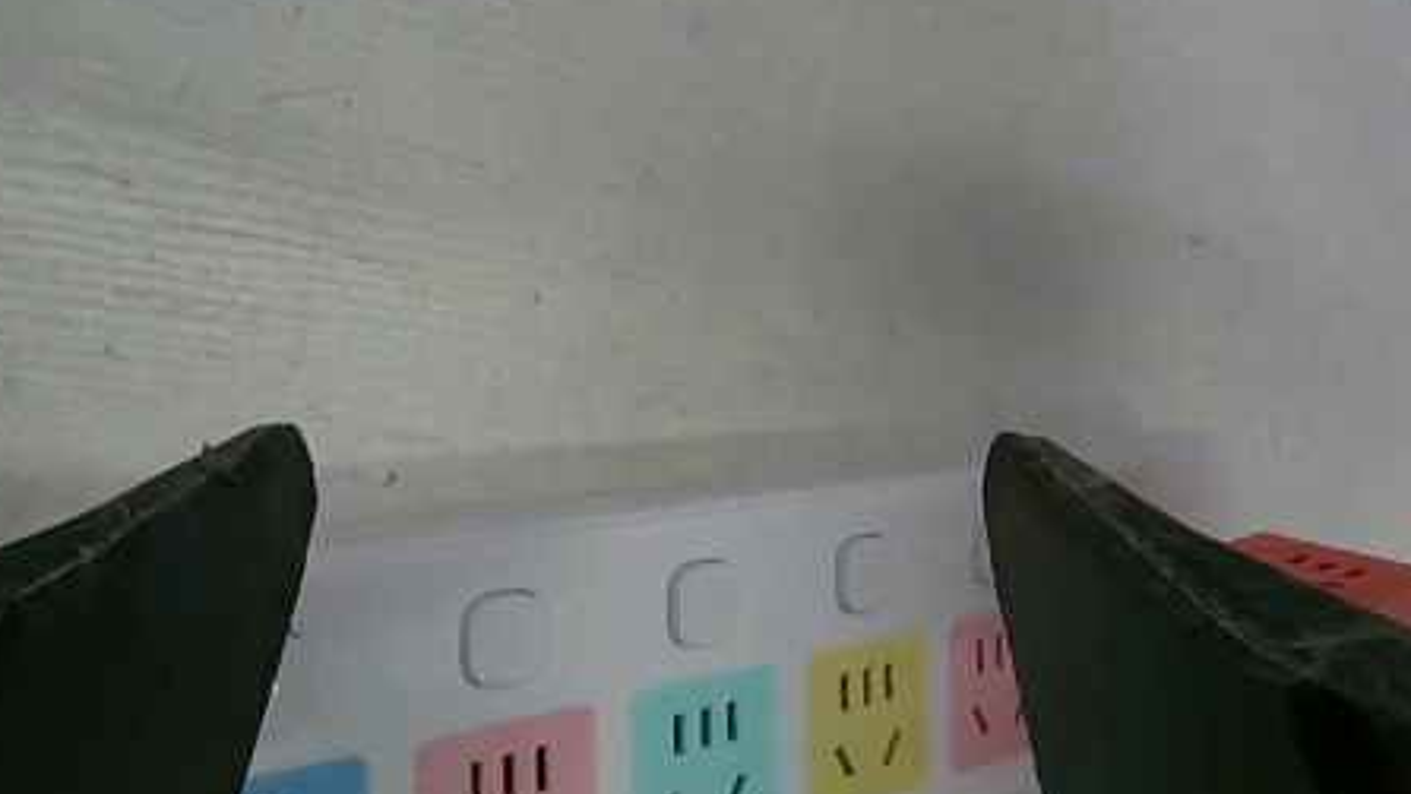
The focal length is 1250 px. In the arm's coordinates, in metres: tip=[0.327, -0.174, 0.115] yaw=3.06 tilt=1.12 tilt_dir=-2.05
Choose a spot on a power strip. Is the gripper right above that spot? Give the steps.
Power strip: at (602, 722)
Spot straight below the gripper: (335, 455)
Offset right in the picture ≈ 0.039 m
Offset up in the picture ≈ -0.047 m
Picture right, in the arm's axes = (cos(yaw), sin(yaw)) = (cos(3.06), sin(3.06)) = (-0.997, 0.082)
Picture up, in the arm's axes = (-sin(yaw), cos(yaw)) = (-0.082, -0.997)
Move = offset right × picture right + offset up × picture up = 0.039 × (-0.997, 0.082) + (-0.047) × (-0.082, -0.997) = (-0.035, 0.050) m
Target = tip + move = (0.327, -0.174) + (-0.035, 0.050) = (0.292, -0.124) m
Distance to move = √((-0.035)² + 0.050²) = 0.061 m
Lined up (within 0.02 m)? 0.061 ≥ 0.02, so no
